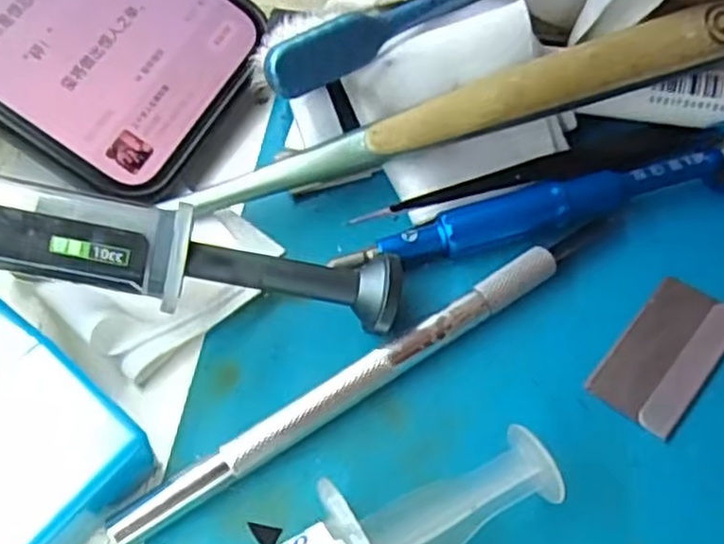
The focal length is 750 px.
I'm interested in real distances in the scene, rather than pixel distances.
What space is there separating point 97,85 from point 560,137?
0.117 meters

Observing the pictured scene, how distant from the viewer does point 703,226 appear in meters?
0.187

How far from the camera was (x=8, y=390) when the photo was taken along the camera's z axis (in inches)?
5.39

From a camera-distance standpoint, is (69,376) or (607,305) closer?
(69,376)

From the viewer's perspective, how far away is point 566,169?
7.38 inches

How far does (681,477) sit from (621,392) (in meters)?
0.020

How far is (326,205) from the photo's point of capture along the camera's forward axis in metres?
0.191

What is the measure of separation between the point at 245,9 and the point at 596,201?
108 millimetres

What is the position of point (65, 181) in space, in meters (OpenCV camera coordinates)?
(-0.072, -0.022, 0.177)

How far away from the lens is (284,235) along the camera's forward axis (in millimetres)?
190

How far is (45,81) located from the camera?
18.0 cm

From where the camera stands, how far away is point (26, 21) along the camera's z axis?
182 mm

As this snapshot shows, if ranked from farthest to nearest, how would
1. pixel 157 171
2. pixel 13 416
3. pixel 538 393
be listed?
pixel 157 171
pixel 538 393
pixel 13 416

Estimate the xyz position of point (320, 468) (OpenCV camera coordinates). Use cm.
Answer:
(-0.9, 4.1, 15.3)

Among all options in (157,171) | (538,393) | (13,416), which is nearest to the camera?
(13,416)

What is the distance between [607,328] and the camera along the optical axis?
17.3 centimetres

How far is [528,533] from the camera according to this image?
14.6cm

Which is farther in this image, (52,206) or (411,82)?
(411,82)

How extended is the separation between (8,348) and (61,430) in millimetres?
20

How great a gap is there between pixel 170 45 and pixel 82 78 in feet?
0.082

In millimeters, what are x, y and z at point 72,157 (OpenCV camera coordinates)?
(-70, -28, 178)
